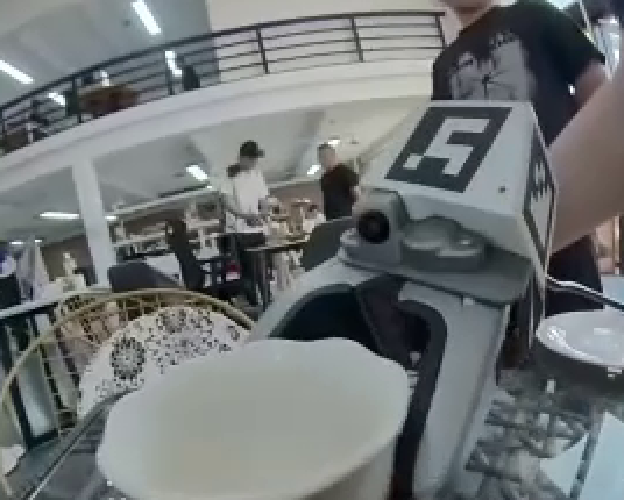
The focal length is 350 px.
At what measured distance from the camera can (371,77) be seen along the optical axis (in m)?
4.218

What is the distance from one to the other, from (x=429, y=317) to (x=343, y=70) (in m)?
4.594

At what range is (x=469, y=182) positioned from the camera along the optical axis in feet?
0.479

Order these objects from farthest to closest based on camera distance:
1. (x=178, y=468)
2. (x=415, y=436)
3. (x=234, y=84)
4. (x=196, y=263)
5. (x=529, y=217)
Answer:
1. (x=234, y=84)
2. (x=196, y=263)
3. (x=529, y=217)
4. (x=415, y=436)
5. (x=178, y=468)

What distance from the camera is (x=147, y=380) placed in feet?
2.026

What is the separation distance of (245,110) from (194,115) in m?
0.609

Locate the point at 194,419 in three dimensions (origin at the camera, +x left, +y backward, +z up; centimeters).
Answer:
(3.6, -9.6, -5.2)

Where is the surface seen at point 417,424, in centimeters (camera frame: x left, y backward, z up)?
(-3.7, -10.7, -5.7)

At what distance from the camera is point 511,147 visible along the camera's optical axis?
0.141 metres

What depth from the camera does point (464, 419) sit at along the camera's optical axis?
0.104 metres

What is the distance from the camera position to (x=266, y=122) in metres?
4.479

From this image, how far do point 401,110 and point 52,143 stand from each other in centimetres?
446.4

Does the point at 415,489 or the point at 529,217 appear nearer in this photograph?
the point at 415,489

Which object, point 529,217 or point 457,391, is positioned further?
point 529,217

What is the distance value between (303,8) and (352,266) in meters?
5.398

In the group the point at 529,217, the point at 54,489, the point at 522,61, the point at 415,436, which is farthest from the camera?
the point at 522,61

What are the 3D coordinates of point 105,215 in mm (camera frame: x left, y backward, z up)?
(2817, -4445, 589)

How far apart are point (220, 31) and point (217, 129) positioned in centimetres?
132.4

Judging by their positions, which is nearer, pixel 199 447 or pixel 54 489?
pixel 199 447

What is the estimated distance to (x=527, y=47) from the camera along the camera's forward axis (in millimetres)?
833

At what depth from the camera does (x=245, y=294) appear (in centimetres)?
308.8

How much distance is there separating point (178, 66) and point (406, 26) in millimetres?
2902

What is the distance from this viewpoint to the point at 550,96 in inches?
31.82
